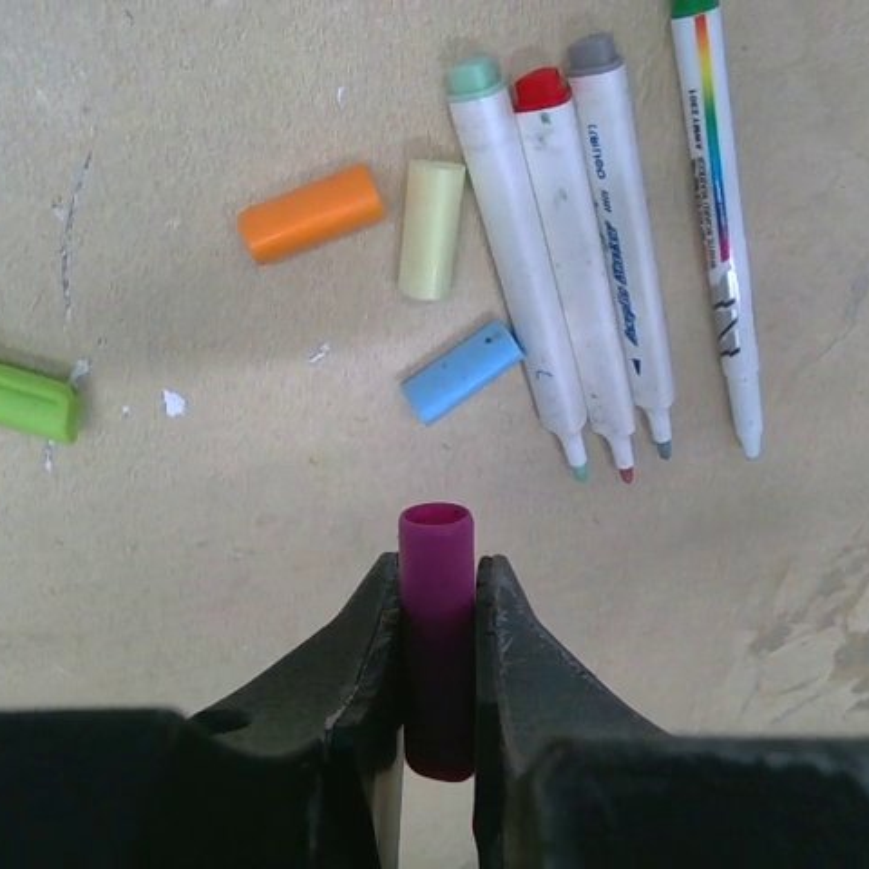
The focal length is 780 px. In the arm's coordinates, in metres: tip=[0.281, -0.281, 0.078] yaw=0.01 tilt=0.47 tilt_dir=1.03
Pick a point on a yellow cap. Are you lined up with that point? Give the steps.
Yellow cap: at (433, 200)
Where the gripper would land: (401, 429)
Offset right in the picture ≈ 0.008 m
Offset up in the picture ≈ 0.060 m
Picture right, in the arm's axes = (cos(yaw), sin(yaw)) = (cos(0.01), sin(0.01)) = (1.000, 0.010)
Picture up, in the arm's axes = (-sin(yaw), cos(yaw)) = (-0.010, 1.000)
Move = offset right × picture right + offset up × picture up = 0.008 × (1.000, 0.010) + 0.060 × (-0.010, 1.000) = (0.007, 0.060) m
Target = tip + move = (0.281, -0.281) + (0.007, 0.060) = (0.288, -0.221) m
Distance to move = √(0.007² + 0.060²) = 0.060 m
Lined up (within 0.02 m)? 0.060 ≥ 0.02, so no
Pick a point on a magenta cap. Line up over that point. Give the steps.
Magenta cap: at (437, 574)
Where the gripper would land: (401, 429)
Offset right in the picture ≈ -0.009 m, after correcting for the viewing angle (in raw pixels, the point is right of the landing spot)
Offset up in the picture ≈ 0.021 m, after correcting for the viewing angle (in raw pixels, the point is below the landing spot)
Picture right, in the arm's axes = (cos(yaw), sin(yaw)) = (cos(0.01), sin(0.01)) = (1.000, 0.010)
Picture up, in the arm's axes = (-sin(yaw), cos(yaw)) = (-0.010, 1.000)
Move = offset right × picture right + offset up × picture up = -0.009 × (1.000, 0.010) + 0.021 × (-0.010, 1.000) = (-0.009, 0.021) m
Target = tip + move = (0.281, -0.281) + (-0.009, 0.021) = (0.272, -0.260) m
Distance to move = √((-0.009)² + 0.021²) = 0.023 m
Lined up to begin with (within 0.02 m)? 0.023 ≥ 0.02, so no
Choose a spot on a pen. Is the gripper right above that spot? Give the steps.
Pen: at (688, 35)
Where the gripper would land: (401, 429)
Offset right in the picture ≈ 0.065 m
Offset up in the picture ≈ 0.093 m
Picture right, in the arm's axes = (cos(yaw), sin(yaw)) = (cos(0.01), sin(0.01)) = (1.000, 0.010)
Picture up, in the arm's axes = (-sin(yaw), cos(yaw)) = (-0.010, 1.000)
Move = offset right × picture right + offset up × picture up = 0.065 × (1.000, 0.010) + 0.093 × (-0.010, 1.000) = (0.064, 0.094) m
Target = tip + move = (0.281, -0.281) + (0.064, 0.094) = (0.345, -0.187) m
Distance to move = √(0.064² + 0.094²) = 0.114 m
Lined up (within 0.02 m)? 0.114 ≥ 0.02, so no
